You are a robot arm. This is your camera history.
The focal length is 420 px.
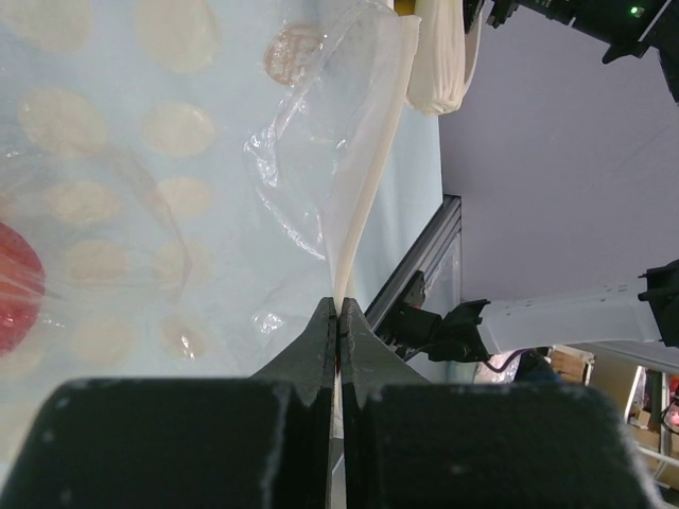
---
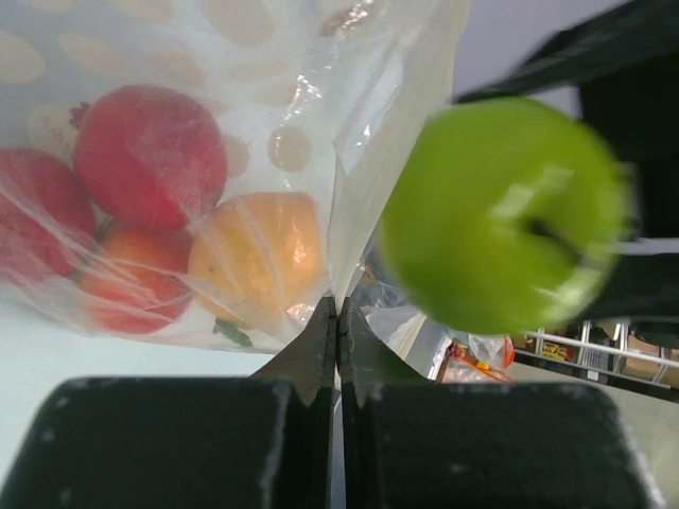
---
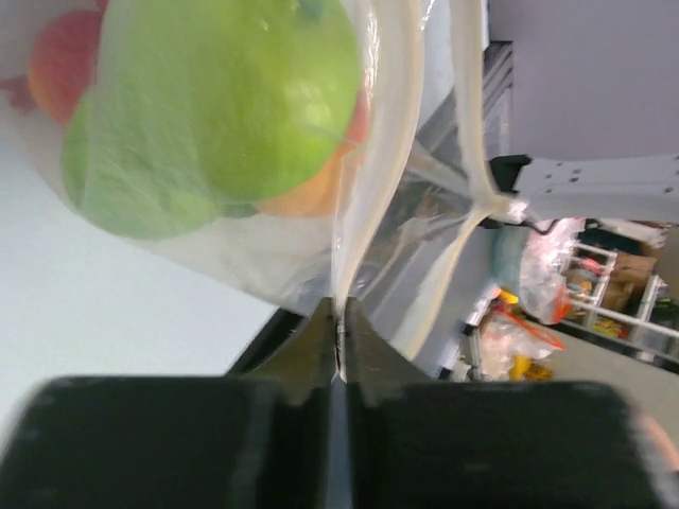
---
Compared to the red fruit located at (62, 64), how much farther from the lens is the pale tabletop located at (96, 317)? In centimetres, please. 6.2 centimetres
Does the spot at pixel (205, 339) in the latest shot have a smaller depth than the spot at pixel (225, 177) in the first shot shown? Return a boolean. false
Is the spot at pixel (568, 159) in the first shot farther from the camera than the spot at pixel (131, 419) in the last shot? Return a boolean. true
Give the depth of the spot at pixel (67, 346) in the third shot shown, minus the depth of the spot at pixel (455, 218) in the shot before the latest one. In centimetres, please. 14.2 centimetres
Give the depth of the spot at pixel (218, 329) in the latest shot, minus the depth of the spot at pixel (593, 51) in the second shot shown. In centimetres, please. 22.7 centimetres
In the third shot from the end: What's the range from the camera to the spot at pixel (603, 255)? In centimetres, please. 75.3 centimetres
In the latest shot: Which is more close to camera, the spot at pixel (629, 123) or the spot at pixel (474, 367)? the spot at pixel (629, 123)
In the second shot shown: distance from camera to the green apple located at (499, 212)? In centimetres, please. 12.3 centimetres
